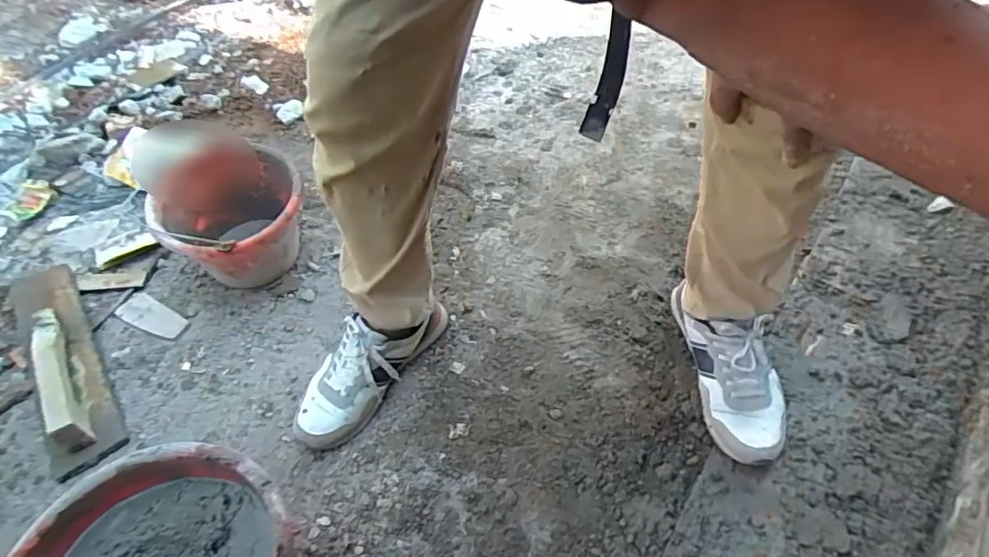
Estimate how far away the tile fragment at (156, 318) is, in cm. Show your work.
Edge pixels: (126, 301), (179, 334)
Real span ≈ 11.0 cm
Span in the image = √((179 − 126)² + (334 − 301)²) = 62 px
Focal length ≈ 570 px
Distance = focal length × real span ÷ span in the image = 570 × 11.0 ÷ 62 = 101.1 cm
